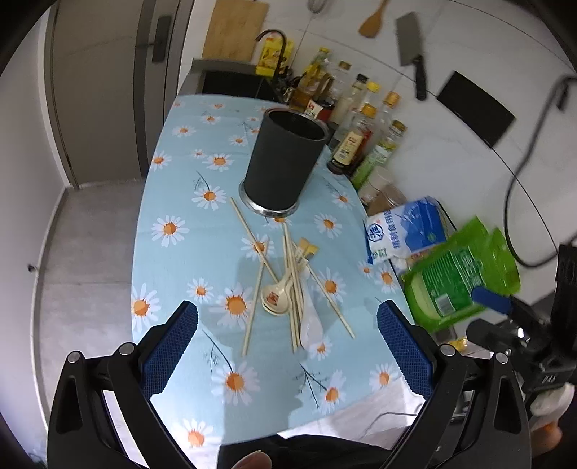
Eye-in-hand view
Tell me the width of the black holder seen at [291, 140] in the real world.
98 mm
